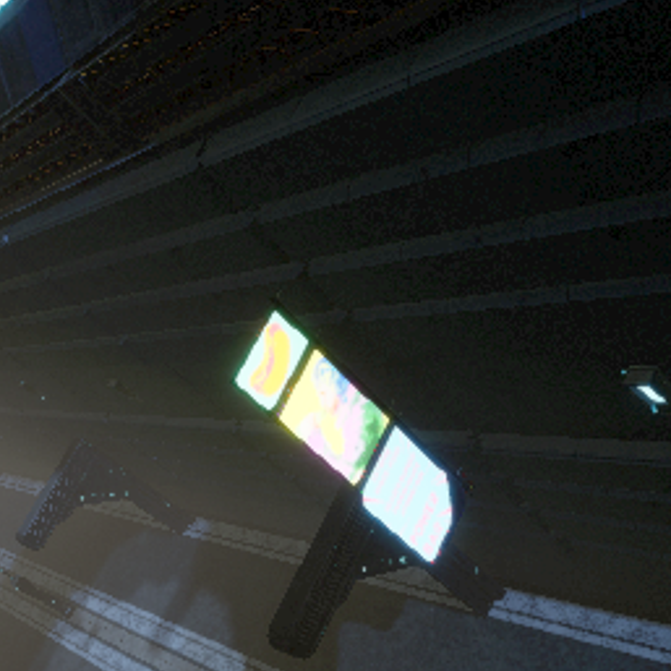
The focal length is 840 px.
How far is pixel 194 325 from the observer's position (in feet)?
44.0

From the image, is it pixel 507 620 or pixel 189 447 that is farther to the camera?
pixel 189 447

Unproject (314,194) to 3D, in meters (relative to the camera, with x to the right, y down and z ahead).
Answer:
(-0.29, -1.46, 9.40)

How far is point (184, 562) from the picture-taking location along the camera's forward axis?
25.6 m

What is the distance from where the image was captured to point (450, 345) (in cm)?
1054

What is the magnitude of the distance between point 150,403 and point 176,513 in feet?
28.0

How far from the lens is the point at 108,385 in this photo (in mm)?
18605

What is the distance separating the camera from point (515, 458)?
12367 mm

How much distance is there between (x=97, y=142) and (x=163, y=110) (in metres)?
1.44

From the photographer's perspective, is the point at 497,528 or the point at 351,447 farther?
the point at 497,528

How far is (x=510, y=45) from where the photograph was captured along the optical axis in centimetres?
669

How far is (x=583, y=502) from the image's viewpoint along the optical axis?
497 inches

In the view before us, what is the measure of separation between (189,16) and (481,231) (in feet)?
11.8

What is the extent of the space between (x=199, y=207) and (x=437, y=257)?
303cm

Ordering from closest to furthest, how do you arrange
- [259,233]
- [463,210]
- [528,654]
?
[463,210] → [259,233] → [528,654]

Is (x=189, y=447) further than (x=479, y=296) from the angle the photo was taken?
Yes

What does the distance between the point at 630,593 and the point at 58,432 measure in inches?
684

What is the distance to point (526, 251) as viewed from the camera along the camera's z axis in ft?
27.9

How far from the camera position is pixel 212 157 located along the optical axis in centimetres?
946

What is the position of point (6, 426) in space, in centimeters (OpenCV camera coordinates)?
(-1201, 331, 2890)

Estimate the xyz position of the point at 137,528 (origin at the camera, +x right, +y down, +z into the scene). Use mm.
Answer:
(-7137, 6941, 28634)

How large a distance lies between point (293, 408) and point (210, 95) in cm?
401

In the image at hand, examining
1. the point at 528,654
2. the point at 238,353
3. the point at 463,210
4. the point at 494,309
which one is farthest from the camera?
the point at 528,654
